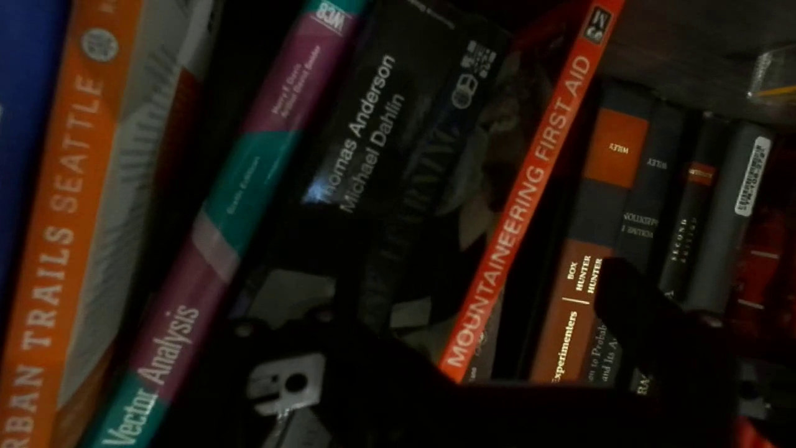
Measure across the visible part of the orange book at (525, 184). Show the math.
Real size ~ 1.1 cm
Edges: (515, 180), (543, 192)
Apparent size = sqrt((543 - 515)**2 + (192 - 180)**2) = 30 px
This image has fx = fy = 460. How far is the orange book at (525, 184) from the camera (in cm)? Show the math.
Depth = focal length * real size / apparent size = 460 * 1.1 / 30 = 16.9 cm
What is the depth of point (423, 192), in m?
0.189
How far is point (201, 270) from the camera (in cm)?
16.9
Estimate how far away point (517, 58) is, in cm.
18.6
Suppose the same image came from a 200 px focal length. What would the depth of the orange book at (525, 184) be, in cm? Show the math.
Depth = focal length * real size / apparent size = 200 * 1.1 / 30 = 7.3 cm
